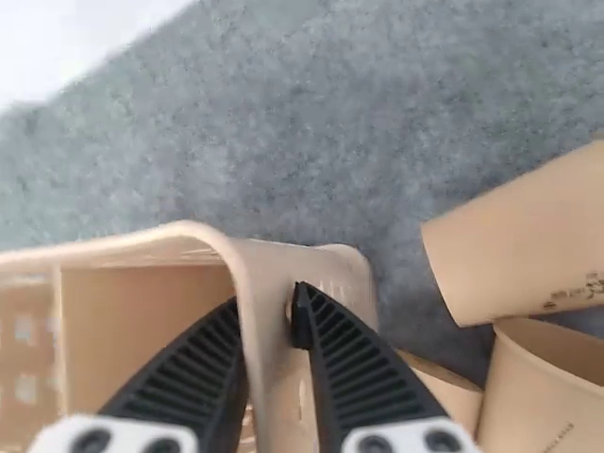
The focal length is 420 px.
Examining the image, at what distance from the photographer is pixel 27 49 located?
28.9 centimetres

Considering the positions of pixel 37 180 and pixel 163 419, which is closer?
pixel 163 419

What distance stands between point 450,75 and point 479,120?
3.1cm

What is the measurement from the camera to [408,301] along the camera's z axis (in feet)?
0.778

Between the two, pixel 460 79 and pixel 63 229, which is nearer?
pixel 460 79

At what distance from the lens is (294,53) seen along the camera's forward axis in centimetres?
27.1

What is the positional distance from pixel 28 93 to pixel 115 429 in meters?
0.338

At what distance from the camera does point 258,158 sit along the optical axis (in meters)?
0.272

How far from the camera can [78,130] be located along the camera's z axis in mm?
317

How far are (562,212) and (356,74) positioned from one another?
14.5 cm

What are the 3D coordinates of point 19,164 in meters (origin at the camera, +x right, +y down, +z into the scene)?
(-0.227, -0.049, 0.332)

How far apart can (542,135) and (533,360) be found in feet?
0.400

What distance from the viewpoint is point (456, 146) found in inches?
9.32

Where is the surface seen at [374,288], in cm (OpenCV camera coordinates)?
(3.6, 3.5, 24.3)

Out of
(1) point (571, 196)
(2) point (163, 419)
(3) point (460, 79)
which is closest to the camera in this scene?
(2) point (163, 419)

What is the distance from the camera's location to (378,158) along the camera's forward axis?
249 mm

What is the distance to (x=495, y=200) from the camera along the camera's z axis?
0.602 feet
